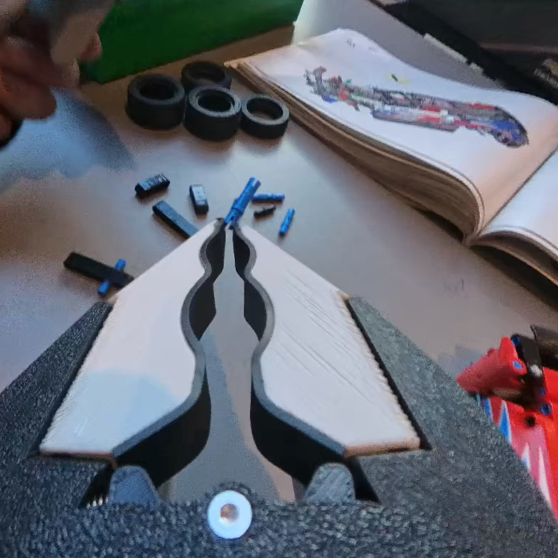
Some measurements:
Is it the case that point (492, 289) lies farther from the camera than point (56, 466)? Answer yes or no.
yes
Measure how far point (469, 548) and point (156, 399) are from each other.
0.051 metres
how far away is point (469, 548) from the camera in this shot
0.057 metres
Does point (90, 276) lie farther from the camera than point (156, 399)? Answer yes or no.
yes
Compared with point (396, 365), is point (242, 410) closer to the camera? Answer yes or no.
no
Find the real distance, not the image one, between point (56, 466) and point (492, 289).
0.286 metres
